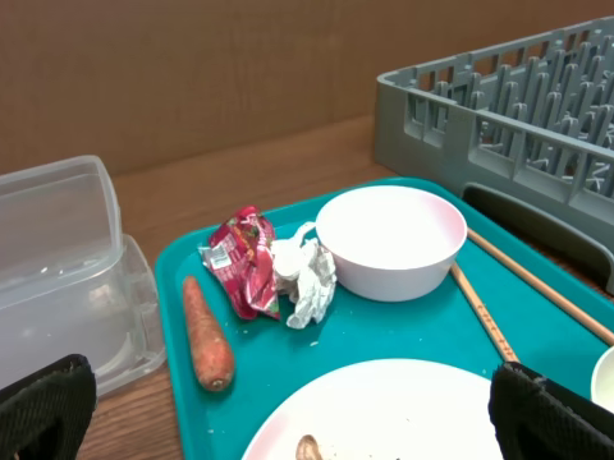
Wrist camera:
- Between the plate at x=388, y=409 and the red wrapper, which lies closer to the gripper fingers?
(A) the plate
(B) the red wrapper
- (A) the plate
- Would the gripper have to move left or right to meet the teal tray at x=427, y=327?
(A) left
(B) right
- (B) right
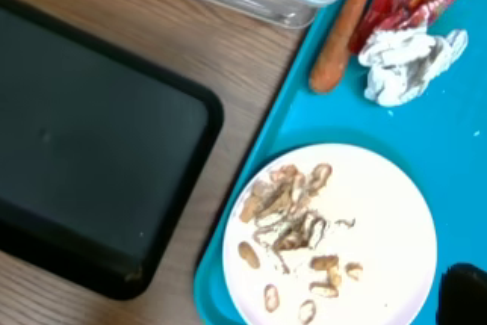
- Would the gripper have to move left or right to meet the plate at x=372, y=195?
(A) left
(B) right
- (B) right
